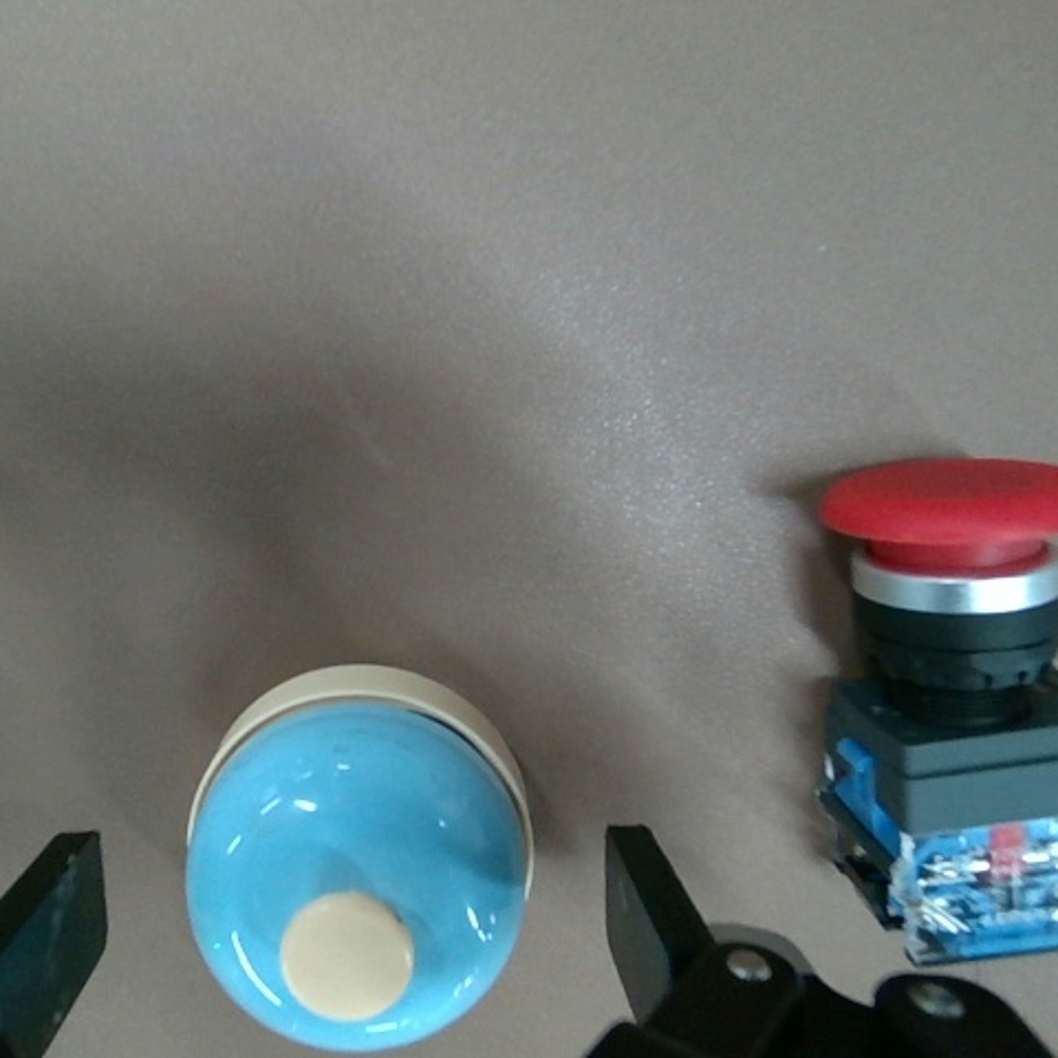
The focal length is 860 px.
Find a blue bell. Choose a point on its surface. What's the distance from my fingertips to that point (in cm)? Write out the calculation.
Where the fingertips would meet: pixel (354, 843), depth ≈ 16.4 cm
Blue bell: pixel (355, 882), depth ≈ 12.7 cm
Forward = object depth - fingertip depth = 12.7 - 16.4 = -3.7 cm
Right of the fingertips ≈ 0.3 cm
Down from the fingertips ≈ -0.7 cm
Straight-line distance = √(forward² + right² + down²) = √((-3.7)² + 0.3² + (-0.7)²) = 3.8 cm
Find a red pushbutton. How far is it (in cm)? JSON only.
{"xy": [968, 671], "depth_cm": 12.8}
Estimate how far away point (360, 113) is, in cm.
14.4
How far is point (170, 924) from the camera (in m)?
0.17
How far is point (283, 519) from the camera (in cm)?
15.6
